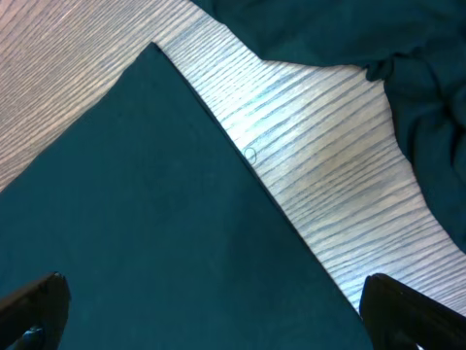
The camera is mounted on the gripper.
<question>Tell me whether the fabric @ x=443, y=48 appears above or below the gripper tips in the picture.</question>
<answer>above</answer>
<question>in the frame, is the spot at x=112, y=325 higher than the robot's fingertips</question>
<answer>no</answer>
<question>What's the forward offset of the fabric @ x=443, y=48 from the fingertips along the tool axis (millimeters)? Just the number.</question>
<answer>164</answer>
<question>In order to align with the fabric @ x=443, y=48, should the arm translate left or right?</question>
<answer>right</answer>
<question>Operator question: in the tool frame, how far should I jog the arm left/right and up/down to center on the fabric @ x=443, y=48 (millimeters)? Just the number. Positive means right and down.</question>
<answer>159, -61</answer>
